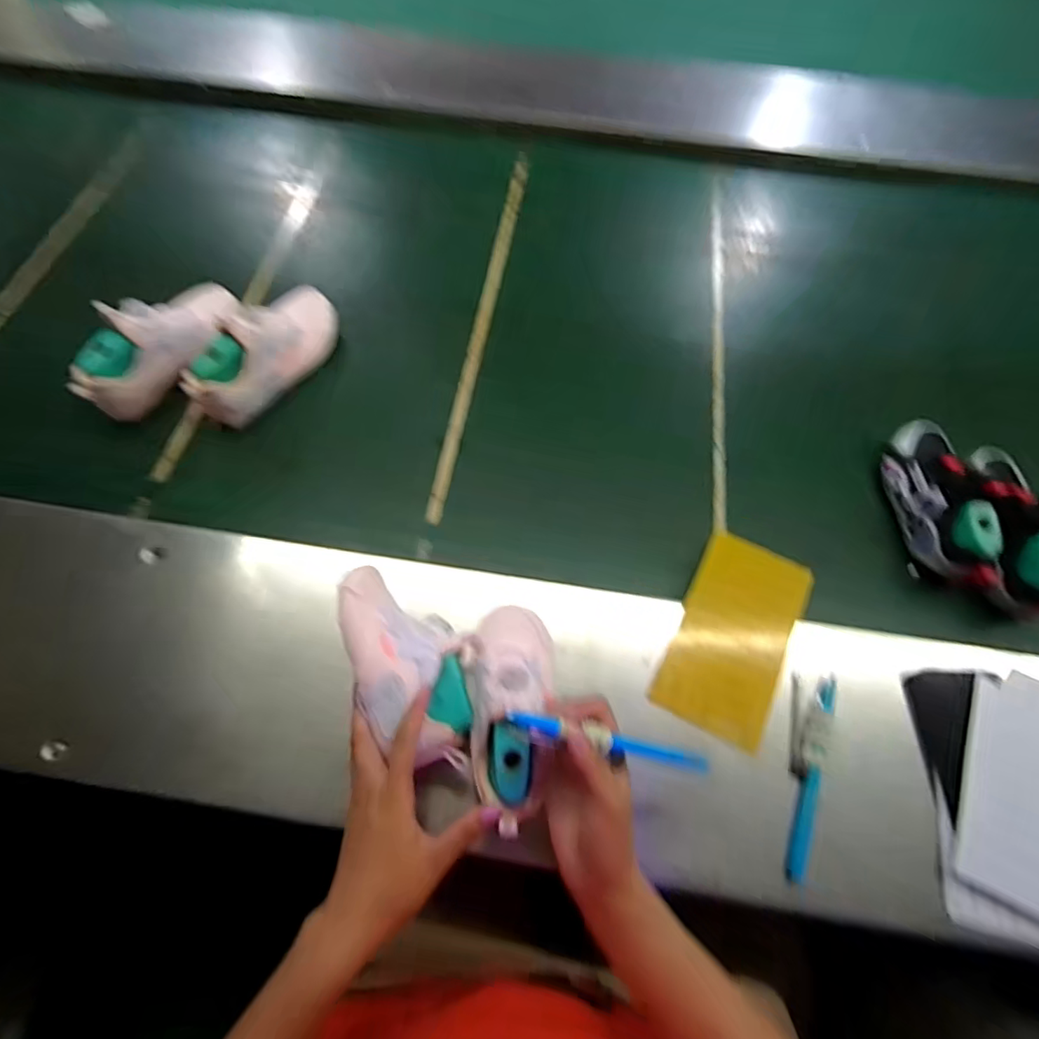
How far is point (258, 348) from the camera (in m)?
0.621
